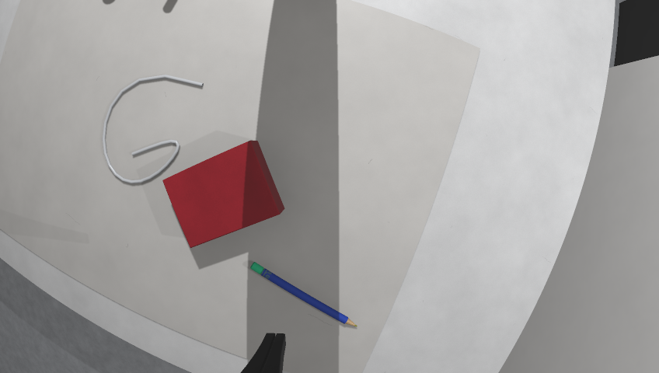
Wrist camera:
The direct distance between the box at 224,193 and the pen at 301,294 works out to 11 centimetres.
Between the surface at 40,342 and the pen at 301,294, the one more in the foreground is the pen at 301,294.
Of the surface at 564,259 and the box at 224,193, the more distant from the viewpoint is the surface at 564,259.
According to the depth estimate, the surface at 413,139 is 28 centimetres from the camera.
